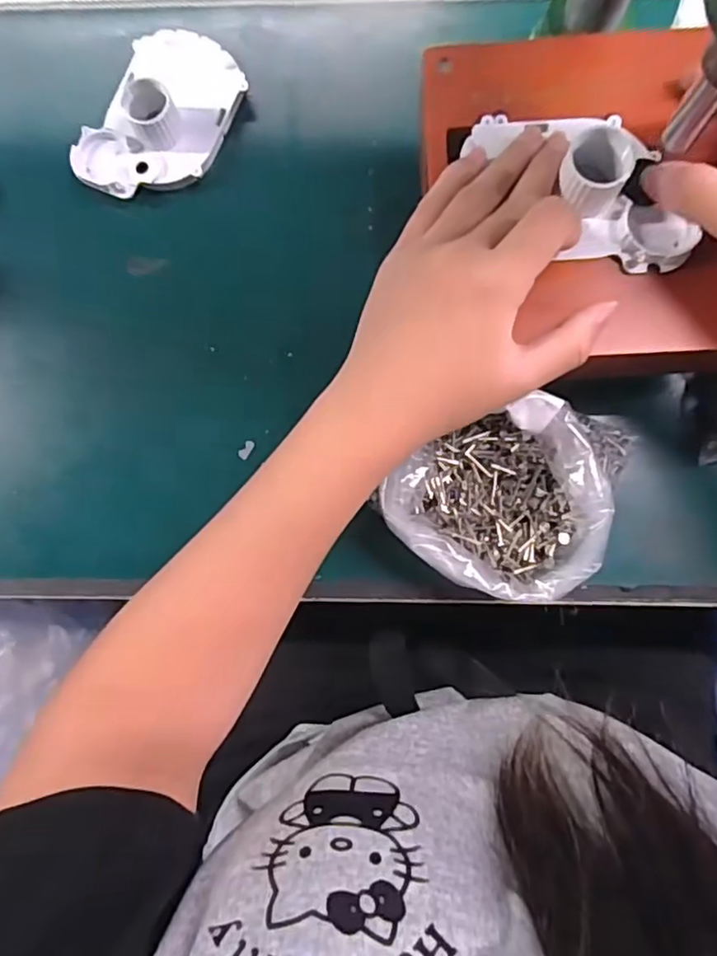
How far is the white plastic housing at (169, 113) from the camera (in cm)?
34.8
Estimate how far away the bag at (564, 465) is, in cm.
31.7
